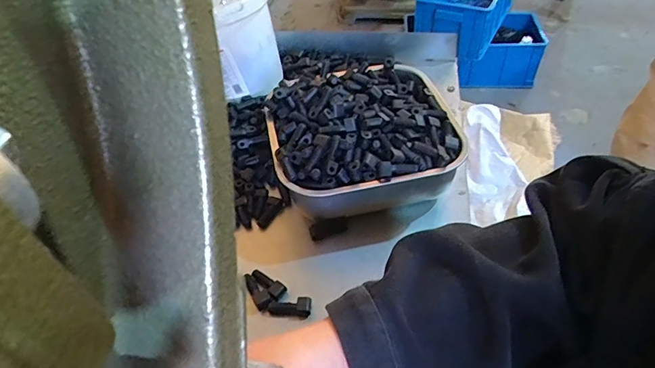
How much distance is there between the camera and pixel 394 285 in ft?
0.955

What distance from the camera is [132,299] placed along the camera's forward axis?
117 mm

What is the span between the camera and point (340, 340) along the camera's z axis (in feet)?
0.860

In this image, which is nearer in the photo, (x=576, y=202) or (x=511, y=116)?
(x=576, y=202)

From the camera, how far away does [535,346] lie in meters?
0.298

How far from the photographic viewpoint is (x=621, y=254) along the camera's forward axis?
0.271 meters

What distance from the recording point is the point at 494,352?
0.909 feet

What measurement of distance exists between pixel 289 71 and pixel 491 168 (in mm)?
1060

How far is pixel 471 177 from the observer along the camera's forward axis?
4.811 feet

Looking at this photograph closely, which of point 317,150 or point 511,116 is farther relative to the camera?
point 511,116

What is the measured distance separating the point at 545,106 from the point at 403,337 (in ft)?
6.644

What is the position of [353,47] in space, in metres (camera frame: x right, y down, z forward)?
(0.037, -0.193, 0.622)

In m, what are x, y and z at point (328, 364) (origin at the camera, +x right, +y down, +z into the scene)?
(0.001, 0.105, 0.258)

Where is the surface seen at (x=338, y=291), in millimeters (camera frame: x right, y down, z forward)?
(10, 92, 379)

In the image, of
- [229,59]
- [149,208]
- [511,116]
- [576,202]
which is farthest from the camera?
[511,116]

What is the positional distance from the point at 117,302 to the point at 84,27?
6.8 centimetres

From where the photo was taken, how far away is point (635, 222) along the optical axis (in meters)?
0.266

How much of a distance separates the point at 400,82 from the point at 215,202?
38.9 cm

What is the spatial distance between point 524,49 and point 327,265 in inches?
72.70

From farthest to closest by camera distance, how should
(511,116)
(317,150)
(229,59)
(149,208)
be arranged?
(511,116), (229,59), (317,150), (149,208)

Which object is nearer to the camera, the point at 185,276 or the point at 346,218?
the point at 185,276

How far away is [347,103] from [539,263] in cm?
22.5

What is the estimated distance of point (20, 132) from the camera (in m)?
0.087
